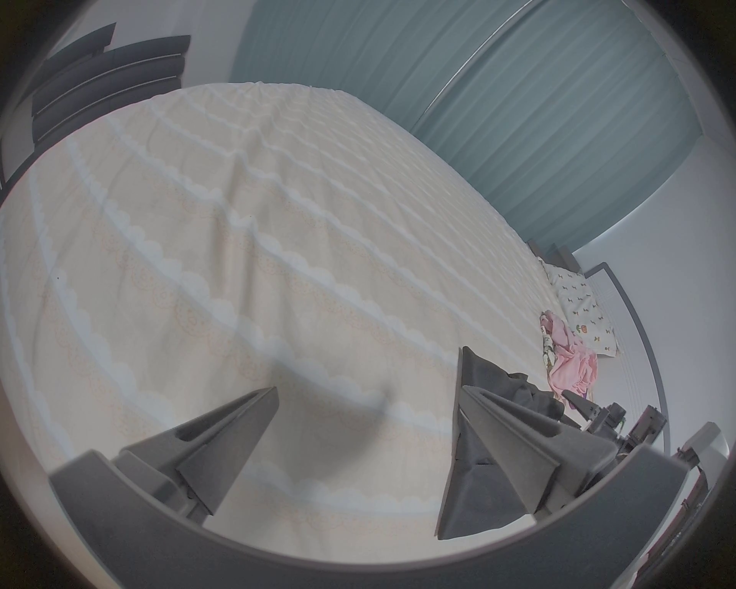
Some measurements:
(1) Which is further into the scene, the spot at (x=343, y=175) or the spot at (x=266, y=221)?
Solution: The spot at (x=343, y=175)
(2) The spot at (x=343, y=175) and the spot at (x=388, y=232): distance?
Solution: 0.125 meters
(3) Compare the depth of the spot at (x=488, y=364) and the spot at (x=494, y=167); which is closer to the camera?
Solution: The spot at (x=488, y=364)
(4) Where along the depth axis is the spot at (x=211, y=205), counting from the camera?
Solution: 0.145 meters
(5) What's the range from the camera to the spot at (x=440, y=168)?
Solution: 0.726 meters
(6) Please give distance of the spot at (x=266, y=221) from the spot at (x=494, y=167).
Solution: 1.541 meters
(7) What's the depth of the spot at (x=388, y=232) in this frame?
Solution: 0.266 meters
